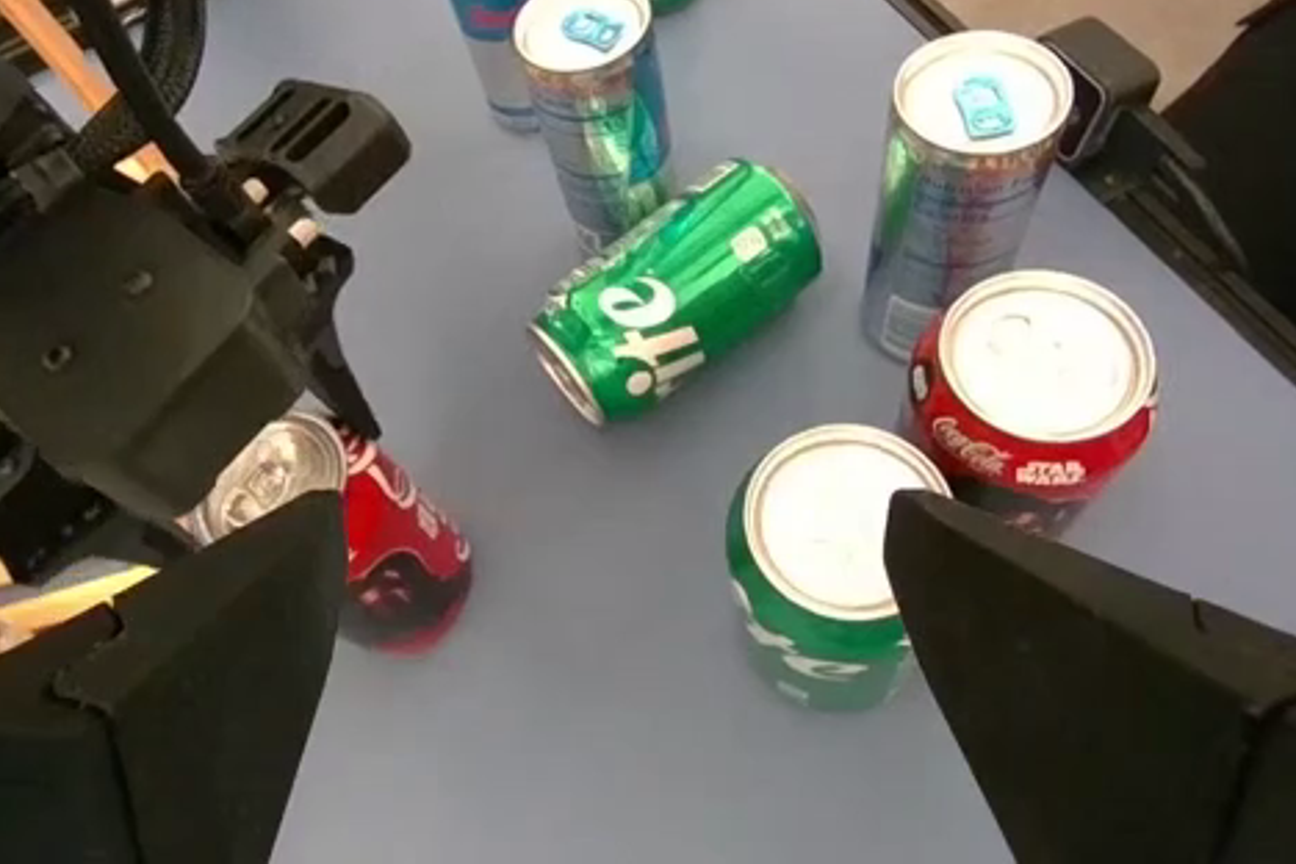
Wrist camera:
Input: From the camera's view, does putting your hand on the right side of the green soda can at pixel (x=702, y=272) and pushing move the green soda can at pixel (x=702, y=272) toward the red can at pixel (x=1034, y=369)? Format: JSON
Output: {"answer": "no"}
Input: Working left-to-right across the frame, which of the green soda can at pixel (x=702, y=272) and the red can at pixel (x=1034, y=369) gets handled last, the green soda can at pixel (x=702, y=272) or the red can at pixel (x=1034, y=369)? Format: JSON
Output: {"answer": "the red can"}
